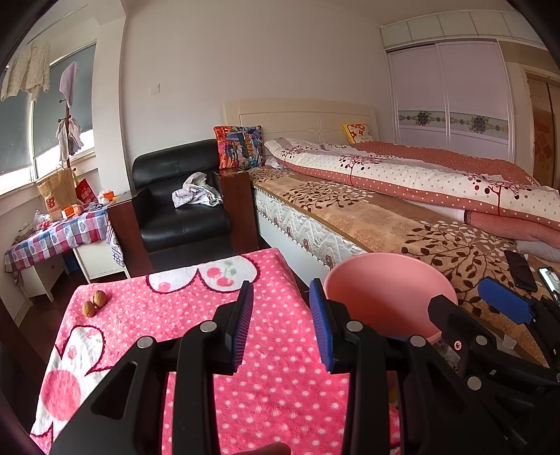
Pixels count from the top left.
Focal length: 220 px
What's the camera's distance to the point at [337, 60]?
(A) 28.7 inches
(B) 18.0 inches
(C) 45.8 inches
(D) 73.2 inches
D
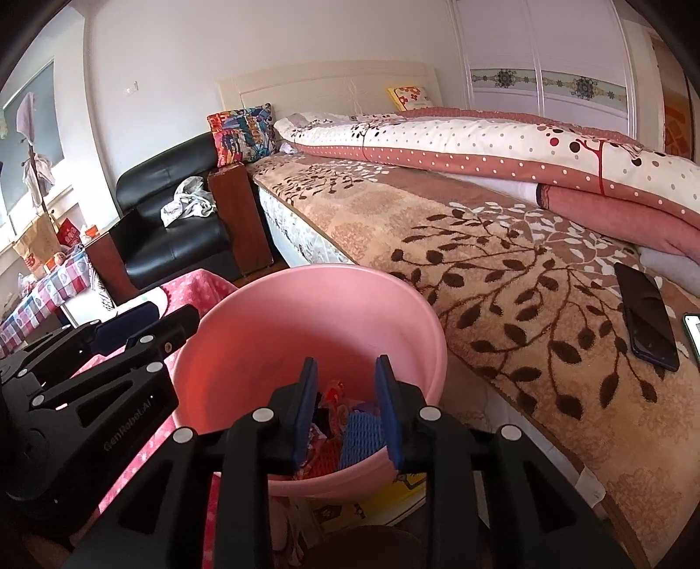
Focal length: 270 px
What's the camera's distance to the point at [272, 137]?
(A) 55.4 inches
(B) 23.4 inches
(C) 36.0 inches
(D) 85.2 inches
A
